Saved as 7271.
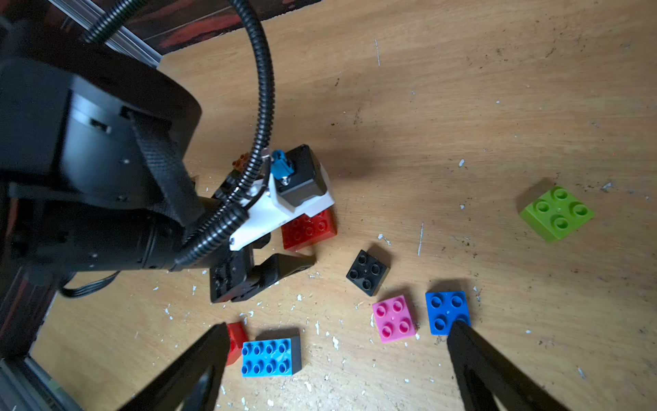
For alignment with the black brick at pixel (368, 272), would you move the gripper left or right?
right
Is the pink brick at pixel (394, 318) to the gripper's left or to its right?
right
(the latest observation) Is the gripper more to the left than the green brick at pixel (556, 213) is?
yes
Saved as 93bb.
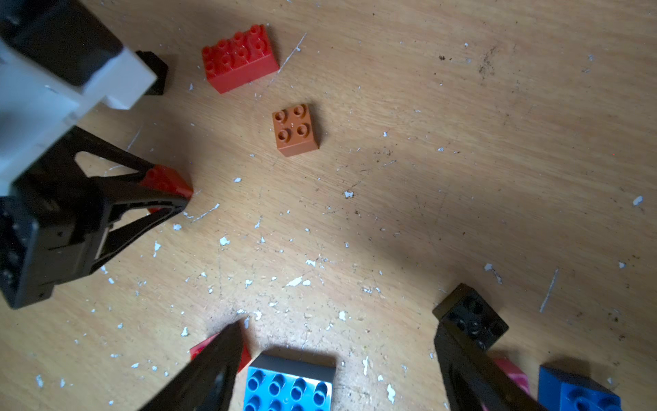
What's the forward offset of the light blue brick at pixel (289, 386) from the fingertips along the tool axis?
~29 mm
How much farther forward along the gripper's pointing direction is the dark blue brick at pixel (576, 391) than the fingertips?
~16 mm
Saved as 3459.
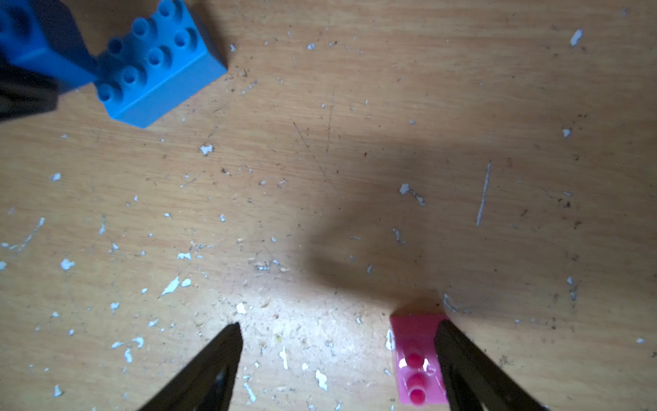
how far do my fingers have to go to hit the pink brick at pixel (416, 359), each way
right by 38 mm, down by 19 mm, forward by 3 mm
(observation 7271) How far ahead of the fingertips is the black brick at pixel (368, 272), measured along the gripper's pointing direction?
~115 mm
